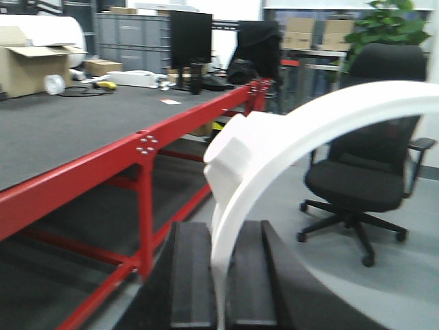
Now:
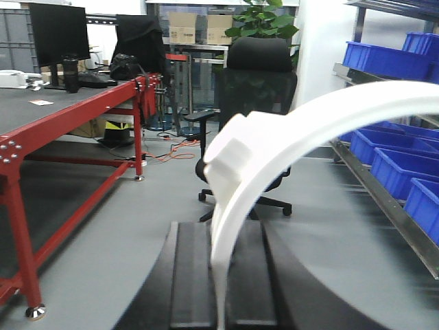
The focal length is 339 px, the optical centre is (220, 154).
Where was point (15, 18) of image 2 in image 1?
[151, 24]
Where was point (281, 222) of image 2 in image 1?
[391, 247]
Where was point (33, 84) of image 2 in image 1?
[161, 84]
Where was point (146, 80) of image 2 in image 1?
[259, 85]
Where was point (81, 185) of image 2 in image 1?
[190, 180]
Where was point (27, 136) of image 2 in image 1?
[161, 132]
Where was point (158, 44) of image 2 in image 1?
[274, 49]
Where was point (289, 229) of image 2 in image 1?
[401, 257]
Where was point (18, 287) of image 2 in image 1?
[136, 265]
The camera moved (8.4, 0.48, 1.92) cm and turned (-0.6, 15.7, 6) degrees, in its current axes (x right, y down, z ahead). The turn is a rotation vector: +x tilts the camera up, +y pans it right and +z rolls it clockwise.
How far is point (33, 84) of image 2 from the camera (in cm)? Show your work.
Same point in image 1: (161, 84)
Lens distortion: small
Without the rotation = (161, 84) rotated by (0.6, -15.7, -6) degrees = (49, 86)
Disparity in x = 49 - 33 = 16 px
Pixels from centre = 49 - 220 = -171 px
Depth = (focal length × move right - pixels from centre × move ahead) / disparity = (339 × 8.4 - (-171) × 1.92) / 16 = (2847.6 - (-328.32)) / 16 = 3175.92 / 16 = 198.5 cm
